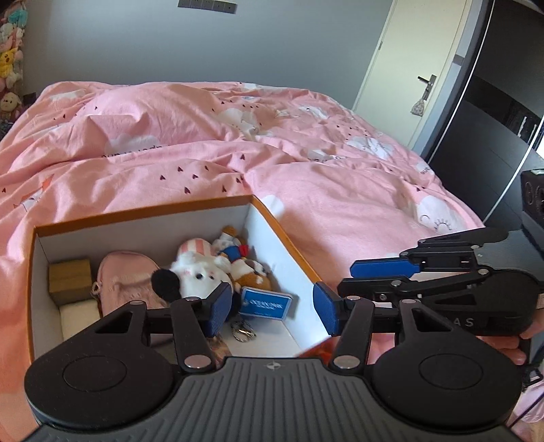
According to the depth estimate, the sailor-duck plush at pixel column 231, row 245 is 36.2 cm from the camera.
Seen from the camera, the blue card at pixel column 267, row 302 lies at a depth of 29.7 cm.
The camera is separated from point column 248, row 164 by 53.0 cm.
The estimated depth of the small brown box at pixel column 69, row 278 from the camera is 21.8 cm.
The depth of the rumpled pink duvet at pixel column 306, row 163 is 49.1 cm.
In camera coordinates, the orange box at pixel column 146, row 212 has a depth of 26.8 cm.
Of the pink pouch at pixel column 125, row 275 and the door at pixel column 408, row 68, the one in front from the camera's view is the pink pouch.
